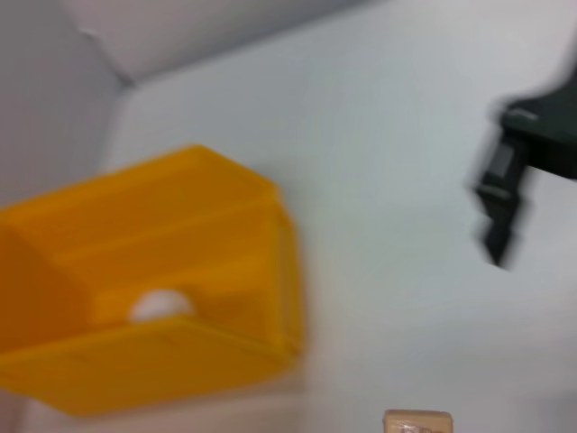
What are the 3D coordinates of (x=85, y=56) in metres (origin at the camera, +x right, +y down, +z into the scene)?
(-0.233, -0.193, 0.655)

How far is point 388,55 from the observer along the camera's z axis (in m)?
0.563

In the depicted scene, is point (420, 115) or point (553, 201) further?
point (420, 115)

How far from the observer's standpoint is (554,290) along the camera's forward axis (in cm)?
34.6

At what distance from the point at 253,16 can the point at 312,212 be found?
329 millimetres

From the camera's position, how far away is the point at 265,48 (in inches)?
26.18

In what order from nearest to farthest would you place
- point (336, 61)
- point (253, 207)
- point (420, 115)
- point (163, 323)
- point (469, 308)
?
point (163, 323) < point (469, 308) < point (253, 207) < point (420, 115) < point (336, 61)

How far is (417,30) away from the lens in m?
0.568

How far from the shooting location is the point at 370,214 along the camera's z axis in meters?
0.452

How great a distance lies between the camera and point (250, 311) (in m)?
0.436

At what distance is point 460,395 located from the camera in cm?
33.2

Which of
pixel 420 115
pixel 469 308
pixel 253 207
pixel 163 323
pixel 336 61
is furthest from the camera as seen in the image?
pixel 336 61

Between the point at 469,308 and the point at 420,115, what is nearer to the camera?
the point at 469,308

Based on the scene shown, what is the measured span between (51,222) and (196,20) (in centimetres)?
35.7

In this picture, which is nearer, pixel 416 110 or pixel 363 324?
pixel 363 324

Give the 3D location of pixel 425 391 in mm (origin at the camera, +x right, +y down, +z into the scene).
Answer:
(88, 106, 342)

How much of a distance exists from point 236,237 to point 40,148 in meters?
0.244

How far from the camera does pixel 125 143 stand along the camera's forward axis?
66.1 cm

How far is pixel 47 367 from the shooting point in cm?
35.6

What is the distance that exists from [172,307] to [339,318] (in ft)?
0.418

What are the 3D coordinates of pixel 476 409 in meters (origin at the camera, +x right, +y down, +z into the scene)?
(0.113, 0.111, 0.324)

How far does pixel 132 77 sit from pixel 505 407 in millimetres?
607

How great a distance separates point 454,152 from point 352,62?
183mm
